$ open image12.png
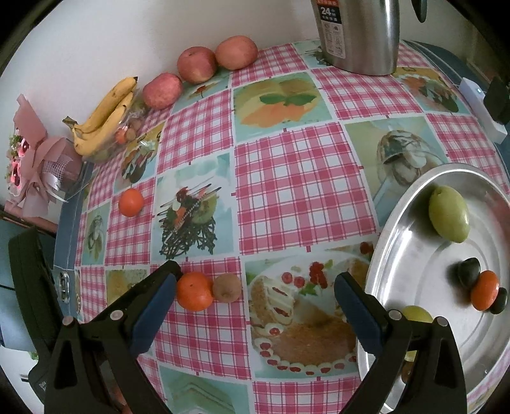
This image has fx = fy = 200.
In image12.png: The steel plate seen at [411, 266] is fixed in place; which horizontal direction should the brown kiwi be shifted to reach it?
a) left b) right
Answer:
b)
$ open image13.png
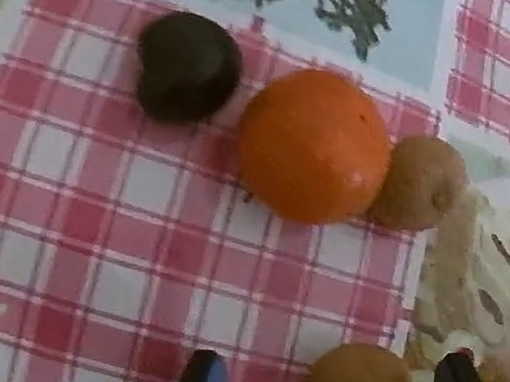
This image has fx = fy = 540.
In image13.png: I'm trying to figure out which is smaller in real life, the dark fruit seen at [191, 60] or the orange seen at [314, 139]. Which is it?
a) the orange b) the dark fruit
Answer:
b)
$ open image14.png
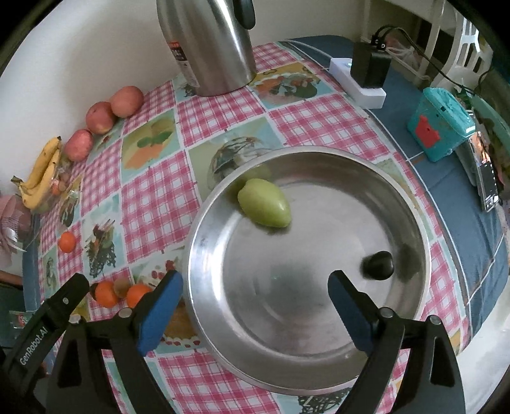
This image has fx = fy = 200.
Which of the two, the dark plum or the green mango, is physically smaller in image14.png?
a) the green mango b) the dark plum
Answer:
b)
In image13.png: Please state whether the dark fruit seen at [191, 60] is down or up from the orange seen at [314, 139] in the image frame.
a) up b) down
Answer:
a)
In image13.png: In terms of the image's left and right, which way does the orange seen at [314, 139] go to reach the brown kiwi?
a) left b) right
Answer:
b)
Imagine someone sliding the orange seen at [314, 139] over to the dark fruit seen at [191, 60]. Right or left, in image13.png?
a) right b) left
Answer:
b)
